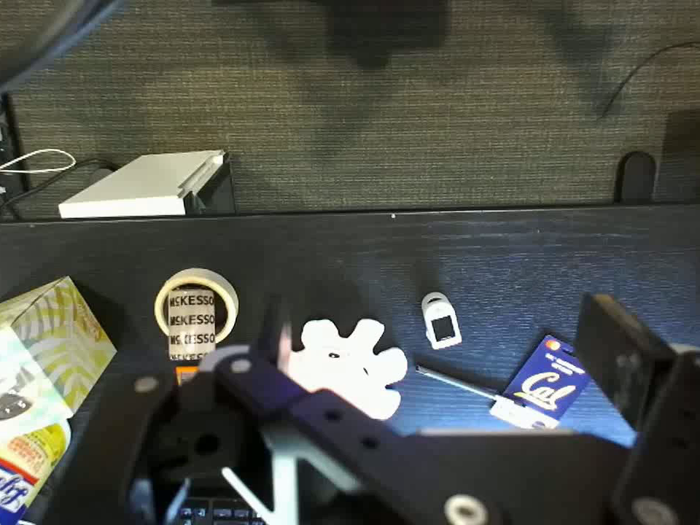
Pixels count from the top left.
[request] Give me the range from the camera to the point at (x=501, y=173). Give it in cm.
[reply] Close to 136.7 cm.
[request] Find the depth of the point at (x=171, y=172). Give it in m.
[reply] Roughly 1.035 m.
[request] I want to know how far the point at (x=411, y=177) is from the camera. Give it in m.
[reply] 1.370 m or so.
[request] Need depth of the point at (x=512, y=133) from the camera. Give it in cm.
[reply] The depth is 132.9 cm.
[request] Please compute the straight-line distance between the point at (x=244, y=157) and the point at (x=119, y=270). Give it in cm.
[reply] It comes to 77.4 cm.
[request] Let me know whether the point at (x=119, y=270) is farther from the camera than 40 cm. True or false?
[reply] true
